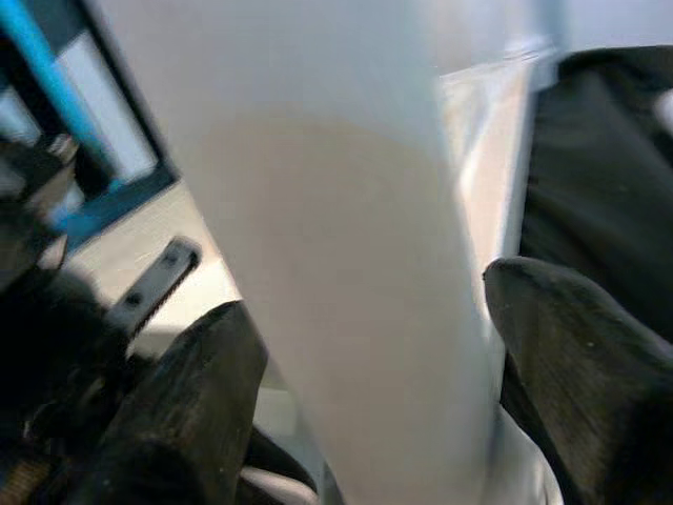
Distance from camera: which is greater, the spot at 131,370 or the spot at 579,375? The spot at 131,370.
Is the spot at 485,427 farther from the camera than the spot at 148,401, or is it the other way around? The spot at 485,427.
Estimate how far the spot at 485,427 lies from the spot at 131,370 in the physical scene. 95 millimeters.
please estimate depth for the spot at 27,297 99 millimeters.
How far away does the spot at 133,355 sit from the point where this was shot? 123 millimeters.
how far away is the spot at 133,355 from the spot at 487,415 98 millimeters.
